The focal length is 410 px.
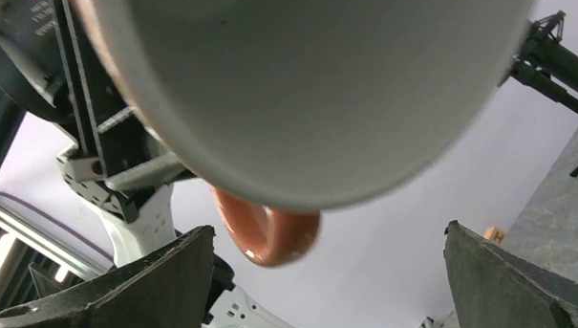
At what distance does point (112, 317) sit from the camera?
82 mm

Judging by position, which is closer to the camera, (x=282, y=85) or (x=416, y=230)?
(x=282, y=85)

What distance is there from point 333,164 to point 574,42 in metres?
0.83

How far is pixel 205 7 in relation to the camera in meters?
0.14

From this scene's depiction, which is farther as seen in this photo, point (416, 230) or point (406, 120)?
point (416, 230)

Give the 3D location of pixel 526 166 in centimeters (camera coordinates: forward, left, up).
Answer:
(72.9, -44.6, -0.4)

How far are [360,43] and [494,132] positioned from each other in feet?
2.39

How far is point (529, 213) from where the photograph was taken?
2.074 feet

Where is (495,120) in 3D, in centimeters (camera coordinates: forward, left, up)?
(73.6, -38.5, 8.3)

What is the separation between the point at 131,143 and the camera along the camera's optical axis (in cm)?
17.2

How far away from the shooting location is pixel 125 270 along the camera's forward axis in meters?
0.10

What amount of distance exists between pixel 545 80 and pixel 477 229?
366mm

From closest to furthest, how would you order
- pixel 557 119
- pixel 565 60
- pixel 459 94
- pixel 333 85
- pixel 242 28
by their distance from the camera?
pixel 459 94, pixel 333 85, pixel 242 28, pixel 565 60, pixel 557 119

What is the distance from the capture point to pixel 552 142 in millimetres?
718

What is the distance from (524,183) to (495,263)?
0.74 meters

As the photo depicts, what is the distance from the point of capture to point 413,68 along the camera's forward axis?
0.10m

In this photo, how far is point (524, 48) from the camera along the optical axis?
50.4 cm

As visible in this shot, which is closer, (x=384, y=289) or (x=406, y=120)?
(x=406, y=120)

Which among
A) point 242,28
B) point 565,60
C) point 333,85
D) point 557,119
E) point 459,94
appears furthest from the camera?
point 557,119

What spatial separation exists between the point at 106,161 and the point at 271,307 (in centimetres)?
73.0

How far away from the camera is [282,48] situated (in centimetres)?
12.3

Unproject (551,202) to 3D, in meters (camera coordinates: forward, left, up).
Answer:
(0.584, -0.399, -0.057)

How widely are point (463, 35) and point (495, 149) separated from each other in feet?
2.42
